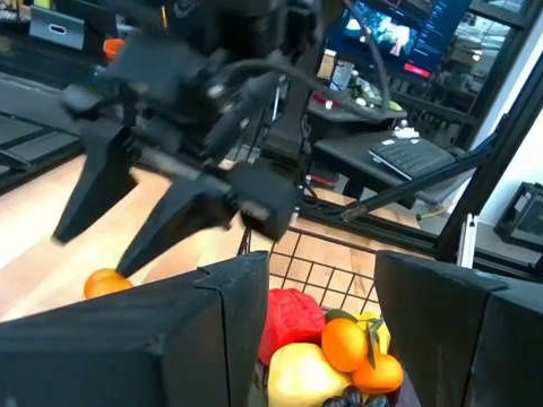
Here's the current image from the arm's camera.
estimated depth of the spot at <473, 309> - 6.9 centimeters
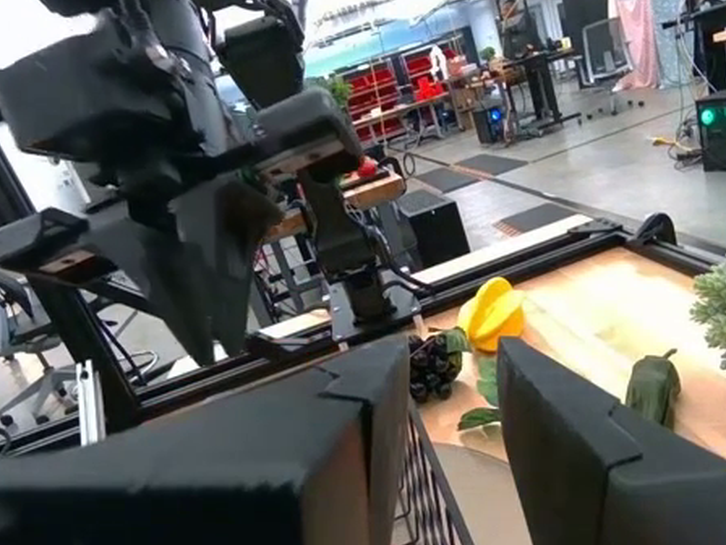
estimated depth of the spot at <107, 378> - 71.2 centimeters
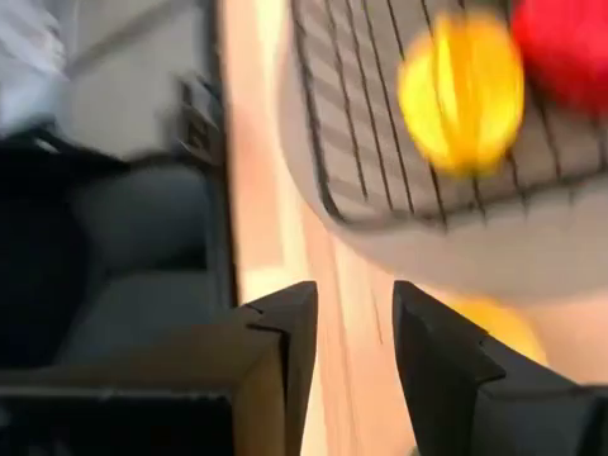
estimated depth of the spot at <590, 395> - 4.1 centimeters
